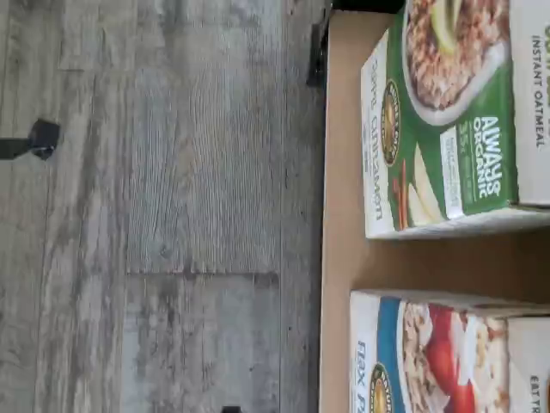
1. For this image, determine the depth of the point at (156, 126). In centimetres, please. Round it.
approximately 47 centimetres
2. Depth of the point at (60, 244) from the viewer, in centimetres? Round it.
approximately 45 centimetres
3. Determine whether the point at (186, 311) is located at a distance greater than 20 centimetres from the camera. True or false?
true
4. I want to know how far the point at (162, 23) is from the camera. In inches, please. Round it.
approximately 19 inches
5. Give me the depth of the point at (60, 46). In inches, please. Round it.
approximately 19 inches
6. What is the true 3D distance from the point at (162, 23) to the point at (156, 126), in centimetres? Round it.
approximately 10 centimetres
